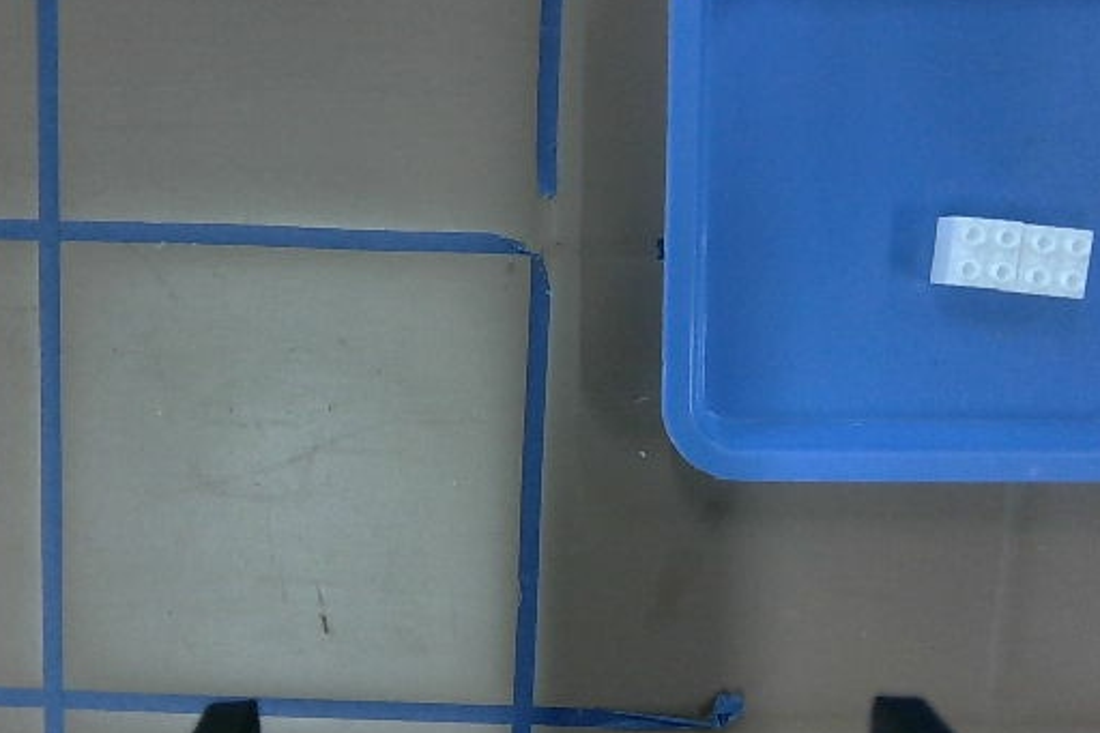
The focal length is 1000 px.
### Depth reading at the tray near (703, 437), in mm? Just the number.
463

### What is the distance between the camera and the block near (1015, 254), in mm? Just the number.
463

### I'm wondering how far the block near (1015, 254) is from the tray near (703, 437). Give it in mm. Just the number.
168

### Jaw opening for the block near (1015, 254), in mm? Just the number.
33

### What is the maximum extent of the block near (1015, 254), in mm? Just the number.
70

